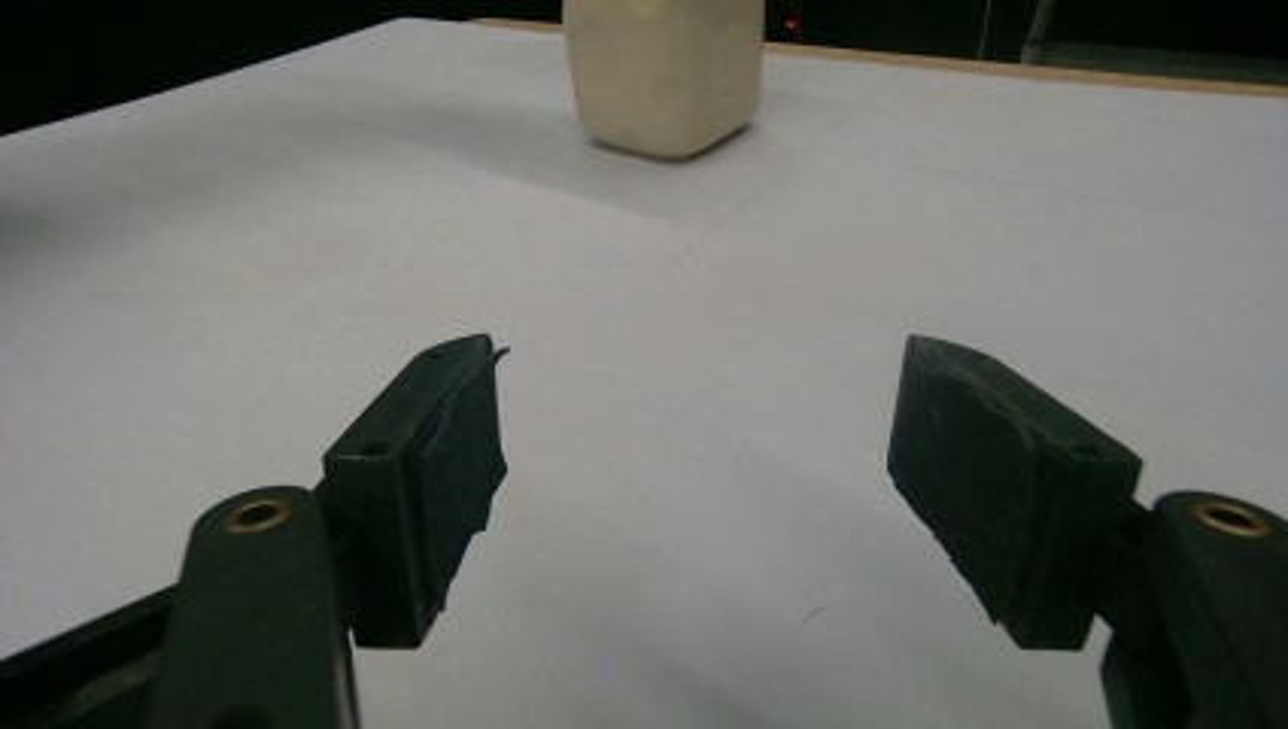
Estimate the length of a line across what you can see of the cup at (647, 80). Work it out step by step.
True size ≈ 9.5 cm
Endpoints: (572, 80), (760, 80)
Size in the image = 760 - 572 = 188 px
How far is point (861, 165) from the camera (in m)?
0.314
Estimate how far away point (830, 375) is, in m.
0.201
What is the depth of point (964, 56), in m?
1.372
